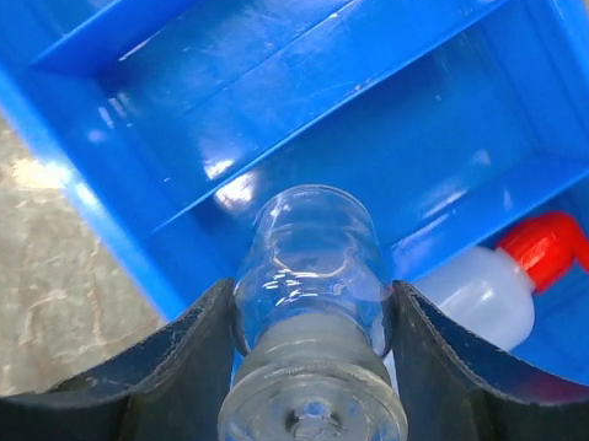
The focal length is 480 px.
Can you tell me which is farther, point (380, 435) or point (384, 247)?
point (384, 247)

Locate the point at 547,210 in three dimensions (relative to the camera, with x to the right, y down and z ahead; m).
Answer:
(0.139, -0.005, 0.255)

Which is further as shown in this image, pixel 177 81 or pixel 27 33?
pixel 177 81

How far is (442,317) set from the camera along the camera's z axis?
0.11m

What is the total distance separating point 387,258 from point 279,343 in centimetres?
15.9

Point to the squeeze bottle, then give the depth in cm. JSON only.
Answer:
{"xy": [483, 295], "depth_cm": 22.7}

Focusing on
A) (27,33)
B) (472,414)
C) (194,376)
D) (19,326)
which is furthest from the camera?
(19,326)

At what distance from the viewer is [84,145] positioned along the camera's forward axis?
200 millimetres

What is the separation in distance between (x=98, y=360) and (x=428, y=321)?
0.25 meters

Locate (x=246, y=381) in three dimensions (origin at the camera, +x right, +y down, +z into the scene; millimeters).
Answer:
(-10, 33, 100)

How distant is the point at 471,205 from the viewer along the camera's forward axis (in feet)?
0.81

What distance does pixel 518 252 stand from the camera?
231mm

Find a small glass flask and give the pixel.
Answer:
(311, 339)

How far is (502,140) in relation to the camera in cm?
25.5

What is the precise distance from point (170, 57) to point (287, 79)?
6.1cm

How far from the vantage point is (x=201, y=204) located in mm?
267

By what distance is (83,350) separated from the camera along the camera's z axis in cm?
29.3

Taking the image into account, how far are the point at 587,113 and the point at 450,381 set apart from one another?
0.524 ft

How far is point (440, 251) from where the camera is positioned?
0.733 feet
